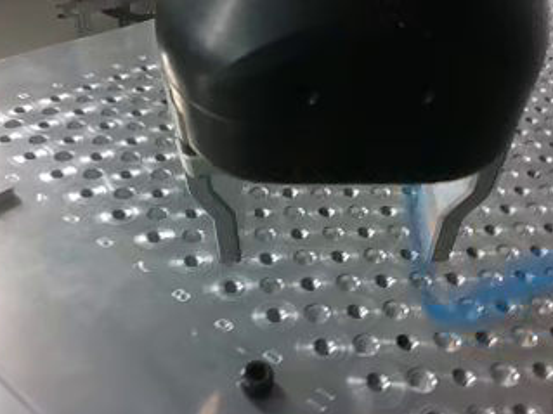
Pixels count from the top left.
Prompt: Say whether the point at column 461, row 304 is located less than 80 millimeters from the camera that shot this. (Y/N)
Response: N.

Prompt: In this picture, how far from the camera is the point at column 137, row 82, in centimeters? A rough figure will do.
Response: 31 centimeters from the camera.

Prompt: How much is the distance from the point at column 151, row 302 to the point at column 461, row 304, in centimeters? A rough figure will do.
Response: About 11 centimeters apart.

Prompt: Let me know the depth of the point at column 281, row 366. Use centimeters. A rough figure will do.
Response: Roughly 16 centimeters.

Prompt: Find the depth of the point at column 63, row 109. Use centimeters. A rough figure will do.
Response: About 28 centimeters.

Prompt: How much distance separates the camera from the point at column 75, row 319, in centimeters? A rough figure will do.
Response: Approximately 17 centimeters.

